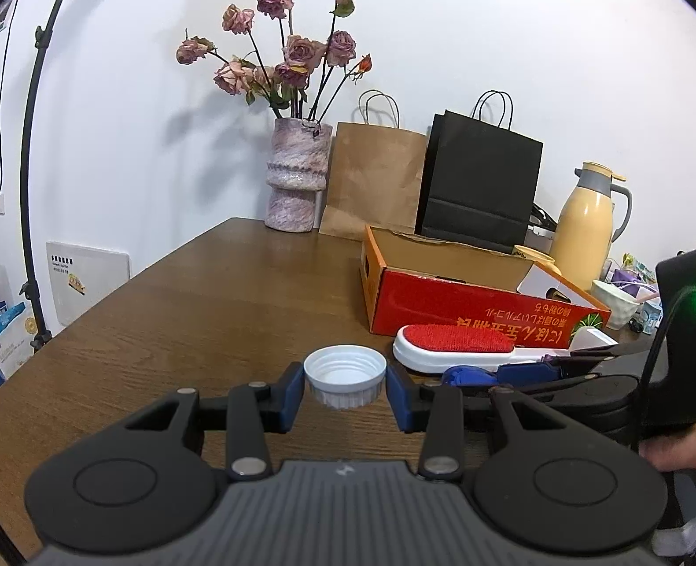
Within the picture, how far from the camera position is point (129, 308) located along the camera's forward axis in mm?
288

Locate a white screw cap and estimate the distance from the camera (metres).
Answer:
(345, 375), 0.143 metres

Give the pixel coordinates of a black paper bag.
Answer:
(480, 181)

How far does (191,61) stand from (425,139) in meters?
0.54

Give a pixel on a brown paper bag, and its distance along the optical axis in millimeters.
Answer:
(375, 181), 691 millimeters

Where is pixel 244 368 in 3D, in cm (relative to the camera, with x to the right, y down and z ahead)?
(-8.3, 6.8, 24.8)

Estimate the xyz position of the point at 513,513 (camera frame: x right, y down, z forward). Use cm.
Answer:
(2.9, 4.0, 4.1)

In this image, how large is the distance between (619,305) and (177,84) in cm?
111.7

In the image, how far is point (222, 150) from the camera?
2.384 feet

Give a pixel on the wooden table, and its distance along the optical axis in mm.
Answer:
[194,313], 310 mm

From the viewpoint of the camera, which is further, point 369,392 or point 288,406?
point 369,392

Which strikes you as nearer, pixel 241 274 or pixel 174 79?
pixel 241 274

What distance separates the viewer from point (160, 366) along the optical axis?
22.4cm

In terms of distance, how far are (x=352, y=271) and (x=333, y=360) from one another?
1.189 feet

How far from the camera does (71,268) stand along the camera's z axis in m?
0.81

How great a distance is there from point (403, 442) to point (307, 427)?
0.07 m

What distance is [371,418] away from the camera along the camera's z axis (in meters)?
0.22

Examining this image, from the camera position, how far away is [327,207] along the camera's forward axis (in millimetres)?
725

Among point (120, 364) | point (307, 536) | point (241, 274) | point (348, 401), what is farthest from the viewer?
point (241, 274)

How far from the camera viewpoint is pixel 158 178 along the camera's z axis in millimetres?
742

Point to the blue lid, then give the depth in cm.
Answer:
[469, 375], 24.2 cm

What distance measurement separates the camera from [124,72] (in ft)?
2.04

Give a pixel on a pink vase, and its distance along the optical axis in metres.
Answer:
(296, 172), 0.631 metres
